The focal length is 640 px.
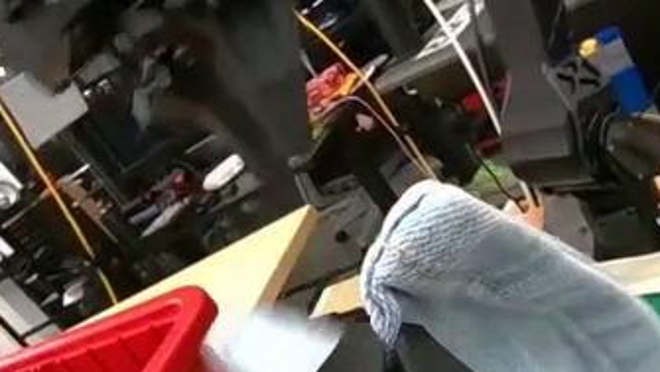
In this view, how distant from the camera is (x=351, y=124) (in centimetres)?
219.3

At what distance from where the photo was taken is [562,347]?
126mm

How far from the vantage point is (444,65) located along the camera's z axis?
87.2 cm

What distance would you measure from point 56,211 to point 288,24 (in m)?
2.230

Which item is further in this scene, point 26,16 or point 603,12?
point 603,12

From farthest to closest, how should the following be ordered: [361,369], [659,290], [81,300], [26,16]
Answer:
[81,300] → [659,290] → [26,16] → [361,369]

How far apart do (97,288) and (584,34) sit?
2073mm

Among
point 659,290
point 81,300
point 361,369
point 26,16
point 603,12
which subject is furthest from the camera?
point 81,300

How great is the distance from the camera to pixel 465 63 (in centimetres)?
82.6

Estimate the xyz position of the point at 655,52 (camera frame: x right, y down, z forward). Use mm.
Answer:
(349, -143, 711)

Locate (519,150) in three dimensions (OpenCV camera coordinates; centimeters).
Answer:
(13.4, -2.4, 46.2)

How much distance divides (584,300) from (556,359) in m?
0.013

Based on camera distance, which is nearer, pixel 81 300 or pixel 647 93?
pixel 647 93

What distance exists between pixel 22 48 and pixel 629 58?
0.650 metres

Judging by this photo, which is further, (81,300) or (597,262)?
(81,300)

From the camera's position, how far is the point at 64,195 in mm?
2271

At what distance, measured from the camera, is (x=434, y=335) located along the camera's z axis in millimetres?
113

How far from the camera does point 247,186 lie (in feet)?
6.942

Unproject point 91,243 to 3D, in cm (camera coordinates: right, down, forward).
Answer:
(-86.7, 20.8, 228.0)

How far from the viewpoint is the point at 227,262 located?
1136 mm

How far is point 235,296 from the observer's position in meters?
0.953

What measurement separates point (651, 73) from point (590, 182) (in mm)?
339

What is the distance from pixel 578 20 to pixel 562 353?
671mm
